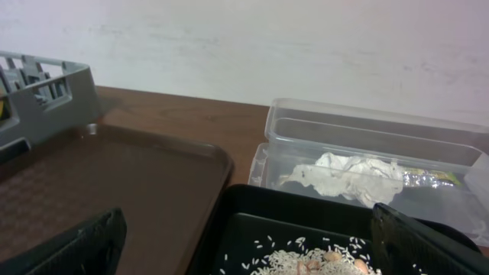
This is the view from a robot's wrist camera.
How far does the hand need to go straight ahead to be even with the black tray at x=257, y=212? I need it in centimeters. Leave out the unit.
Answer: 17.2
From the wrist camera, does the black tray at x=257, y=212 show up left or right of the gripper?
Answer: right
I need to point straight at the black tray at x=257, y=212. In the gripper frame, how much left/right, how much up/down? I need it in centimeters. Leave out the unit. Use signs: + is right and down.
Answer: [1.7, 14.5]
